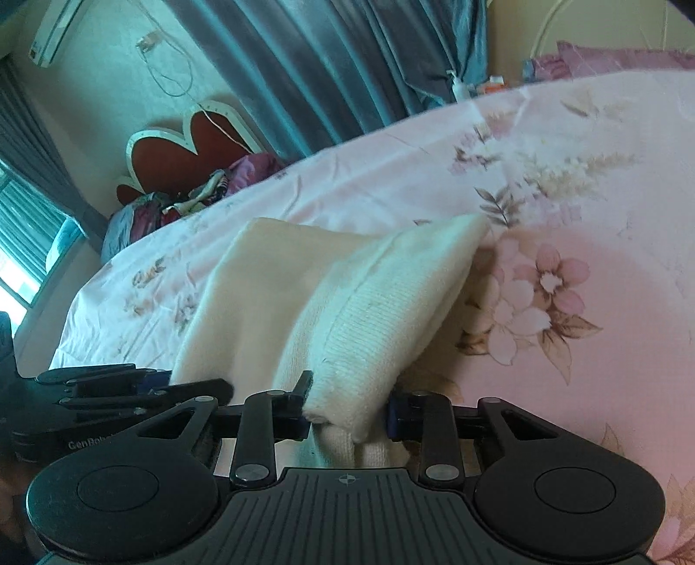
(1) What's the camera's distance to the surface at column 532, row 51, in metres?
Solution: 0.861 metres.
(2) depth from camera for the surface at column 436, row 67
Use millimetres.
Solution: Depth: 1053 millimetres.
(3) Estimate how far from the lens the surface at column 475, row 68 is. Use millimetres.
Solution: Estimated at 977 millimetres.
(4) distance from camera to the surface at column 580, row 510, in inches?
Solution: 1.5 inches from the camera.
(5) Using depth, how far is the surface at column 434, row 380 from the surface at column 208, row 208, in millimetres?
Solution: Roughly 549 millimetres in a straight line.
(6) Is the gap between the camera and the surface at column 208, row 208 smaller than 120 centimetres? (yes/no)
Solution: Yes.
